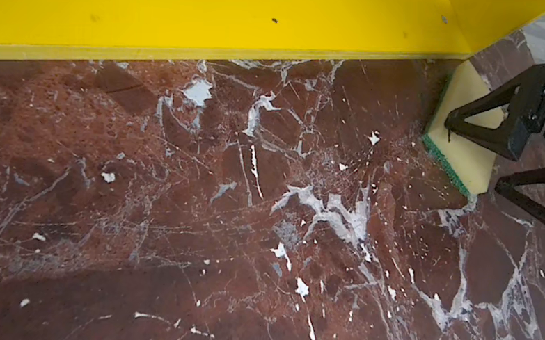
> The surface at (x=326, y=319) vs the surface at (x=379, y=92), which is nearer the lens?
The surface at (x=326, y=319)
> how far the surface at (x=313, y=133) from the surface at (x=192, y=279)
13.9 centimeters
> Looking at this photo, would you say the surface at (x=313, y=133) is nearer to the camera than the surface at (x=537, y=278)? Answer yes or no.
Yes
